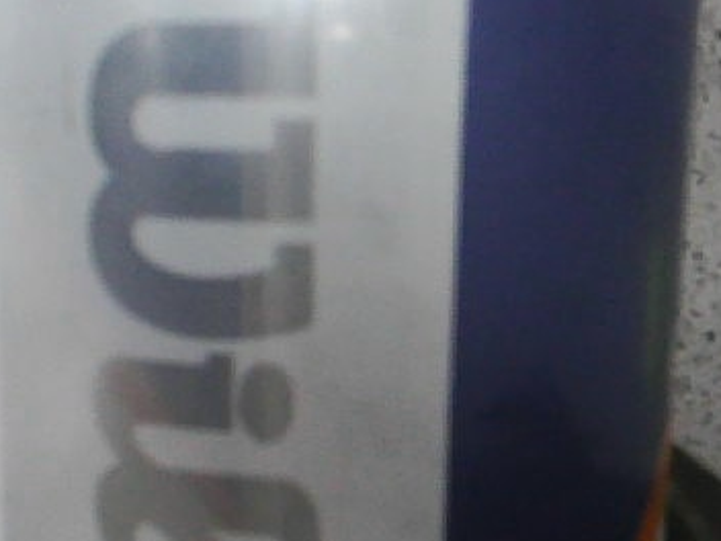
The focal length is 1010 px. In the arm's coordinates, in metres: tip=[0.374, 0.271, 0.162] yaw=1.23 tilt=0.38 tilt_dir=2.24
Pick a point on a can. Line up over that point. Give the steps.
Can: at (324, 13)
Spot straight below the gripper: (305, 480)
Offset right in the picture ≈ -0.010 m
Offset up in the picture ≈ 0.045 m
Picture right, in the arm's axes = (cos(yaw), sin(yaw)) = (cos(1.23), sin(1.23)) = (0.334, 0.942)
Picture up, in the arm's axes = (-sin(yaw), cos(yaw)) = (-0.942, 0.334)
Move = offset right * picture right + offset up * picture up = -0.010 * (0.334, 0.942) + 0.045 * (-0.942, 0.334) = (-0.046, 0.006) m
New position = tip + move = (0.374, 0.271) + (-0.046, 0.006) = (0.328, 0.277) m
Distance to move = sqrt((-0.046)^2 + 0.006^2) = 0.046 m
Lined up before moving (within 0.02 m)? 0.046 >= 0.02, so no
